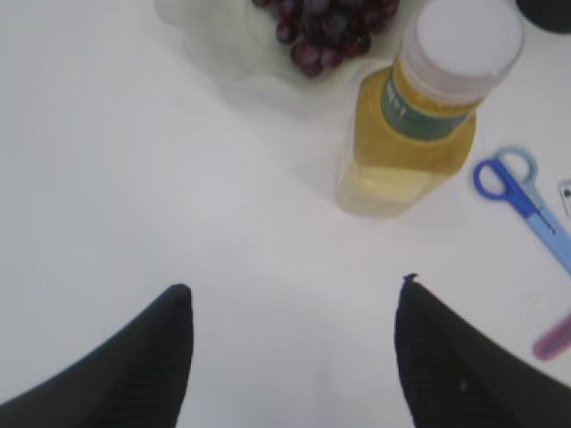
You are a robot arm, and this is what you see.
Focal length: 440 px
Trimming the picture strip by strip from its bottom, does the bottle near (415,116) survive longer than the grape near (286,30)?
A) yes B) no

B

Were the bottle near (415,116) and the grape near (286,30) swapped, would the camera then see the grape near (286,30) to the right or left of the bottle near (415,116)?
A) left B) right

B

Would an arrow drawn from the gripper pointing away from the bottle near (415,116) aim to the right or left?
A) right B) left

B

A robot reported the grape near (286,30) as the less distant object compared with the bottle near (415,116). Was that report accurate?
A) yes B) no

B

